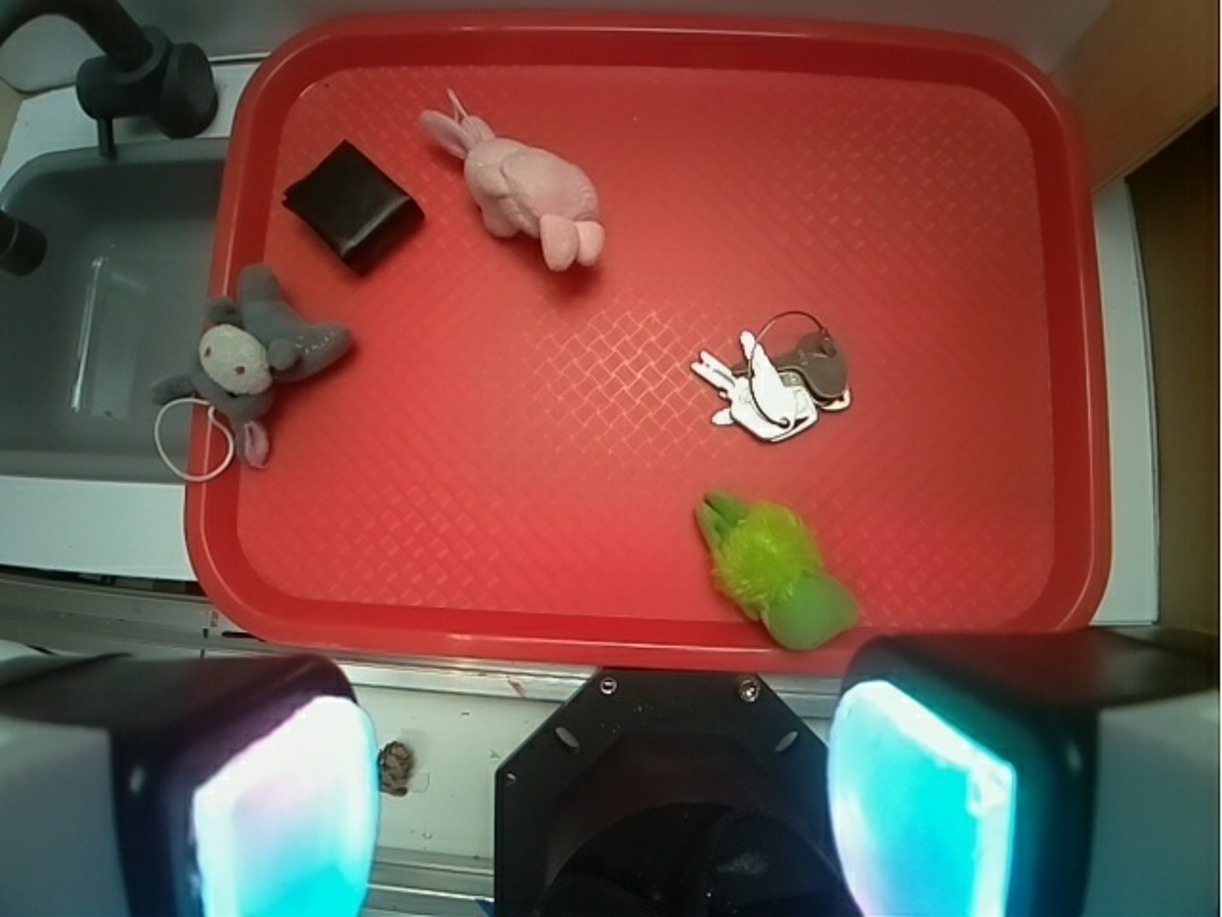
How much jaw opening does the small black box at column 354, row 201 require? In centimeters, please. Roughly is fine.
My estimate is 6 cm.
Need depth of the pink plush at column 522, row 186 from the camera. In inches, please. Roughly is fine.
I'd say 11 in.
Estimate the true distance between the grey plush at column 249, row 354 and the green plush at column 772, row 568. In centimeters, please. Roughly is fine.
That's roughly 24 cm.
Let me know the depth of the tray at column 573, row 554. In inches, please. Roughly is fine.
About 11 in.
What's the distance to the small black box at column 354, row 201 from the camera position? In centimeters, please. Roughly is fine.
I'd estimate 29 cm.
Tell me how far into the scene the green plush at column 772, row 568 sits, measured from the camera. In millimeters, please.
Its depth is about 256 mm.
